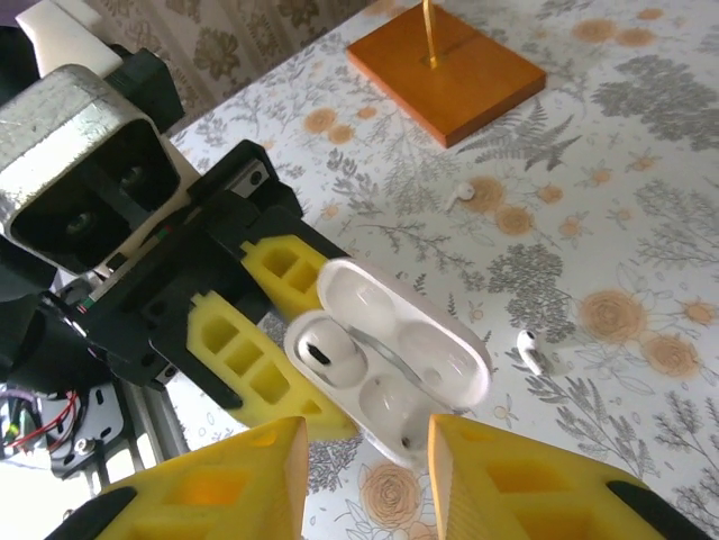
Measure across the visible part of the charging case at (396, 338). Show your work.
Real span ~ 4.0 cm
Edge pixels: (335, 403), (430, 304)
Span in pixels = sqrt((430 - 335)**2 + (403 - 304)**2) = 137 px
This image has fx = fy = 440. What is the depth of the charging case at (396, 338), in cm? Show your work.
Depth = focal length * real span / span in pixels = 440 * 4.0 / 137 = 12.8 cm
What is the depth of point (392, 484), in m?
0.29
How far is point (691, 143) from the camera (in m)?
0.36
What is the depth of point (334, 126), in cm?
49.1
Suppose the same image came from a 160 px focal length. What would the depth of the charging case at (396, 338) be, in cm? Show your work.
Depth = focal length * real span / span in pixels = 160 * 4.0 / 137 = 4.7 cm
